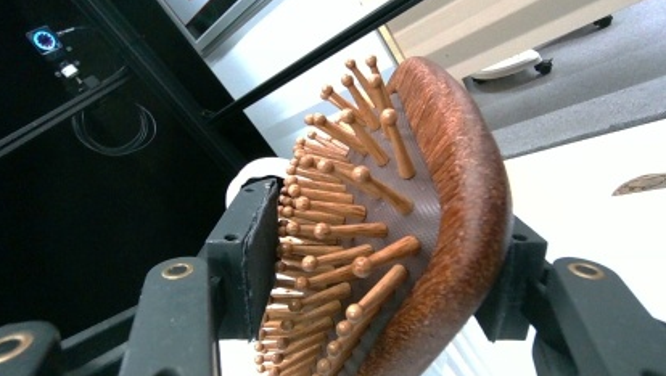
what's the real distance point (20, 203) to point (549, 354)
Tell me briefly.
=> A straight line from point (20, 203) to point (549, 354) would be 1.38 m long.
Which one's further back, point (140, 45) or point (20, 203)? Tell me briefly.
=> Between point (140, 45) and point (20, 203), the greater distance from the camera belongs to point (140, 45).
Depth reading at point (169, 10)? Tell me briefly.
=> The distance between the lens and point (169, 10) is 1.26 m.
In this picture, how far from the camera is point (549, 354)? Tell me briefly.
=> Point (549, 354) has a depth from the camera of 0.07 m.
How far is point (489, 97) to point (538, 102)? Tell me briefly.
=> A straight line from point (489, 97) to point (538, 102) would be 0.28 m long.
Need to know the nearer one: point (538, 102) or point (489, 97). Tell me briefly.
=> Between point (489, 97) and point (538, 102), the nearer to the camera turns out to be point (538, 102).
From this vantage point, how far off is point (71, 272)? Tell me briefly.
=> From the viewpoint of this photo, point (71, 272) is 1.11 m away.
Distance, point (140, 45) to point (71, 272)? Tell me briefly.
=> The real-world distance between point (140, 45) and point (71, 272) is approximately 0.81 m.
